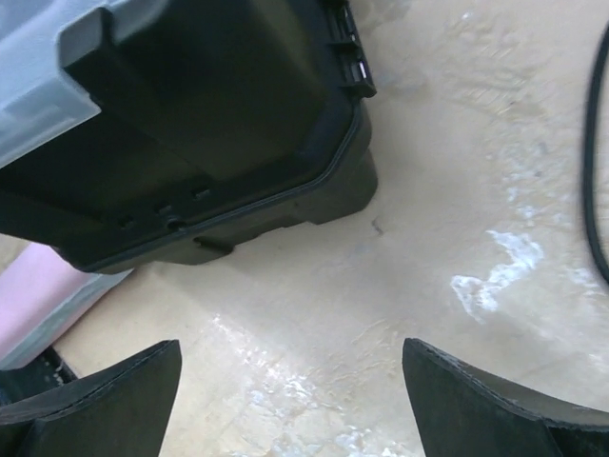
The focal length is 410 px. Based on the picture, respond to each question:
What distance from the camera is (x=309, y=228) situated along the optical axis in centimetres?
31.2

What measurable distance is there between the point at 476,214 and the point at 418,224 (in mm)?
37

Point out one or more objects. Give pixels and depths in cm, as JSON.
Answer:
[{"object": "mottled beige table", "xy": [456, 190], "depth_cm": 27.5}, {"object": "toolbox", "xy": [199, 124], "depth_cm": 15.5}]

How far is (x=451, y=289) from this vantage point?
26.2 centimetres

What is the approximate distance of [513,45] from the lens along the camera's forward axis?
0.28 m

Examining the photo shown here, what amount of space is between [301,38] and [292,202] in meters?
0.07

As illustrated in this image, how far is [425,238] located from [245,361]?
15.9cm

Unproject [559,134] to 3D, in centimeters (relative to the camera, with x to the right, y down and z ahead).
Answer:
(15.7, -5.8, 25.7)

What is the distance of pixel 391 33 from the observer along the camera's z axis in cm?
31.9

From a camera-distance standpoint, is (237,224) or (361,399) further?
(361,399)

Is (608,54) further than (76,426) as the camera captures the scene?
Yes

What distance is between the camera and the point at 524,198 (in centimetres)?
25.7

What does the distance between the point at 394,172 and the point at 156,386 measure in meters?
0.22

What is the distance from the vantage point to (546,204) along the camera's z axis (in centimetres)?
25.1

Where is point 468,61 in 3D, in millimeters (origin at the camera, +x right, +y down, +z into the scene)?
(114, -116, 290)

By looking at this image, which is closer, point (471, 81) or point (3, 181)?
point (3, 181)

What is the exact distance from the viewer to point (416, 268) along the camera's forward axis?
274mm

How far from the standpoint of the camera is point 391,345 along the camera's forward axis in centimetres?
27.0
